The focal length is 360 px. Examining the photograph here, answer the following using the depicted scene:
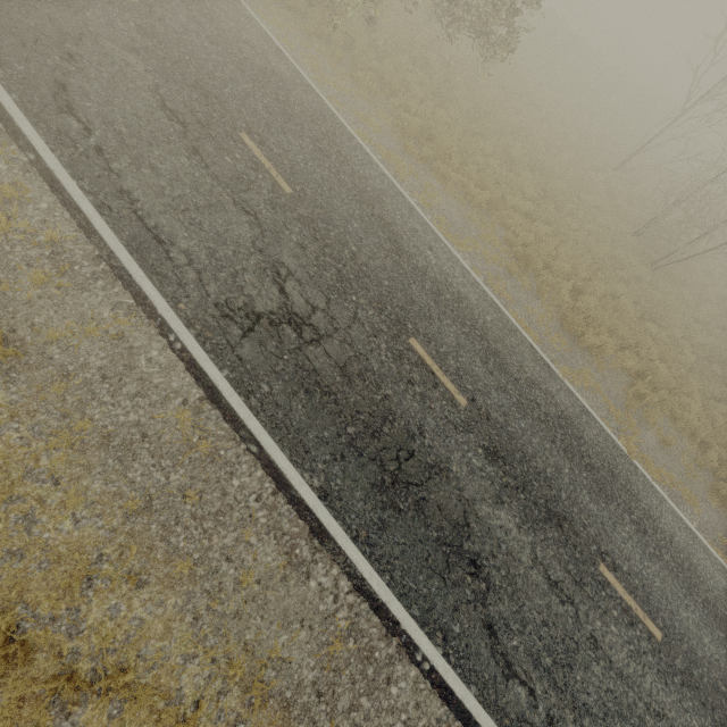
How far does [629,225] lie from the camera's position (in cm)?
1759

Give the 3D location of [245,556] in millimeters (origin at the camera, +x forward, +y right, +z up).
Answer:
(4848, -1568, -2568)

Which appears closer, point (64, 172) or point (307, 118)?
point (64, 172)

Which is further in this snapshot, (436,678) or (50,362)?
(436,678)

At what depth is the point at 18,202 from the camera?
5496 mm

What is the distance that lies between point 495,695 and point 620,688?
271cm

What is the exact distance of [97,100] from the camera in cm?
670

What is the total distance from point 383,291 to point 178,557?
5839mm

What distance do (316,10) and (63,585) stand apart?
16403 millimetres

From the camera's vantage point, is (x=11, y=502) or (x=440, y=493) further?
(x=440, y=493)

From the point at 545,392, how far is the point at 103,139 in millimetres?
10522

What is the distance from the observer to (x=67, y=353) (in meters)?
4.94

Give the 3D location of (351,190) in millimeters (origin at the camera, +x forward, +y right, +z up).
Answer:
(8930, -293, 4256)

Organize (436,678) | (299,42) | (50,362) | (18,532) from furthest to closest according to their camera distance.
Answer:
(299,42)
(436,678)
(50,362)
(18,532)

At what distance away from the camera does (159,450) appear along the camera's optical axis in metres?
4.93

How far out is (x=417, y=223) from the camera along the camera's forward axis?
31.9 ft

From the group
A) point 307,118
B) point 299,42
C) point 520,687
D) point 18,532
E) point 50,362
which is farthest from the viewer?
point 299,42

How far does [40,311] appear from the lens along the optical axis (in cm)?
501

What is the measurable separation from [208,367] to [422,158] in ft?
32.5

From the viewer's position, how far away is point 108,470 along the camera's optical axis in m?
4.58

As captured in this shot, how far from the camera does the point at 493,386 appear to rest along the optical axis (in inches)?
319

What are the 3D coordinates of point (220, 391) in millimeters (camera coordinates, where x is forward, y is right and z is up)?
(5496, -2155, -421)
